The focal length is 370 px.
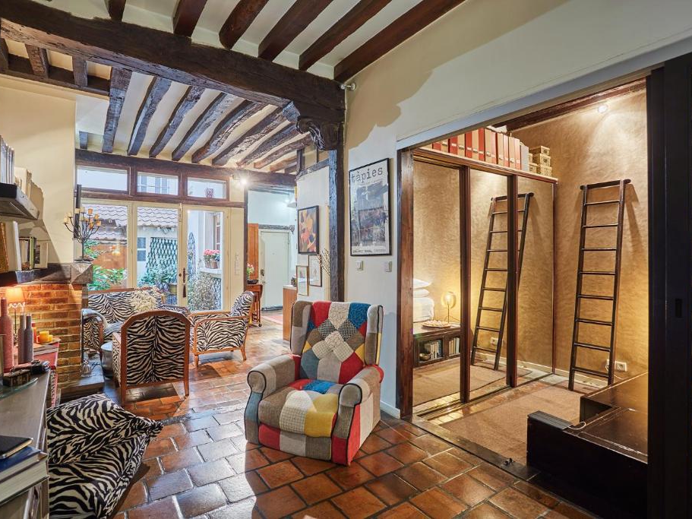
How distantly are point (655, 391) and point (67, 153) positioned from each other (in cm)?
512

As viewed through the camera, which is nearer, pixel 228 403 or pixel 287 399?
pixel 287 399

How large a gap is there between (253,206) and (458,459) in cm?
786

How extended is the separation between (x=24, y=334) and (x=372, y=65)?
3.39m

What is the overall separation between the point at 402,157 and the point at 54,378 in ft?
10.3

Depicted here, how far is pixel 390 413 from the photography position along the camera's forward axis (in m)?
3.17

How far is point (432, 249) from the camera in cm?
386

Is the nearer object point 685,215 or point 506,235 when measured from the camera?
point 685,215

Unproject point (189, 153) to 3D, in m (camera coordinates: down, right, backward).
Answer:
(-1.94, -2.86, -6.55)

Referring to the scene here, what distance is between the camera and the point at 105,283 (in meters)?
5.97

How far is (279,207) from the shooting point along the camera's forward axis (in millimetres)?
9589

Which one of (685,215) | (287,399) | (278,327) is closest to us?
(685,215)

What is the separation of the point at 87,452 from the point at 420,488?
73.5 inches

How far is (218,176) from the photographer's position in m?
6.99

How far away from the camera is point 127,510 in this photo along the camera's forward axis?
1868mm

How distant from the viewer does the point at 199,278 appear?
6.90 m

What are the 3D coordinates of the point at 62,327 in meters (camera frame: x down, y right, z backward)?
(0.65, -2.71, -3.38)

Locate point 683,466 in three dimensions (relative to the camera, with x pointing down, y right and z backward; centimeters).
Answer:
(90, 146, -166)

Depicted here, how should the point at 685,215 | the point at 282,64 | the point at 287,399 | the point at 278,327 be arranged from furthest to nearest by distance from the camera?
the point at 278,327 → the point at 282,64 → the point at 287,399 → the point at 685,215

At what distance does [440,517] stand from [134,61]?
11.7ft

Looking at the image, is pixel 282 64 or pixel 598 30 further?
pixel 282 64

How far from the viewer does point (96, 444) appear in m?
1.94

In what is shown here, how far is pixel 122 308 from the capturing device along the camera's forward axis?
5.06 m
